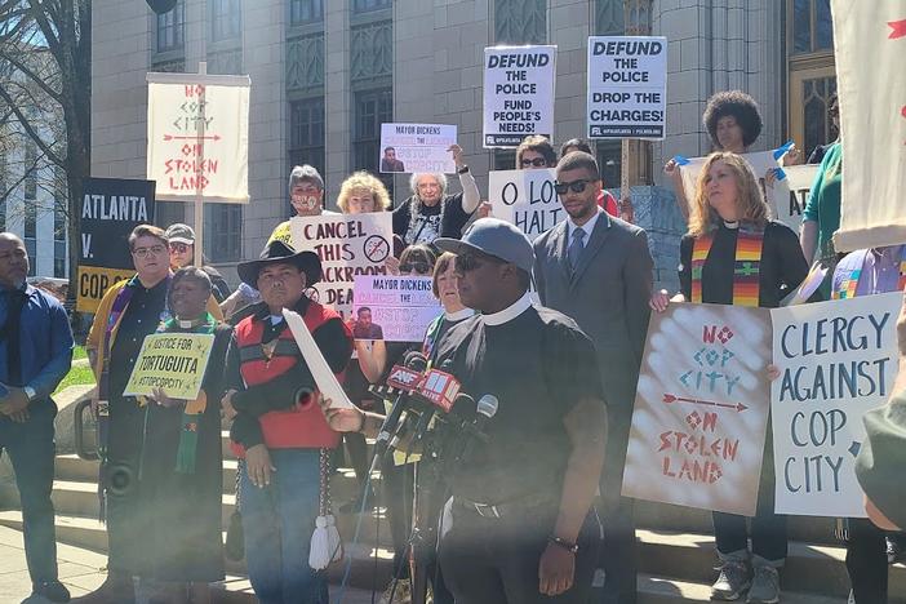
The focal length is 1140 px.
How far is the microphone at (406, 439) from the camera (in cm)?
351.6
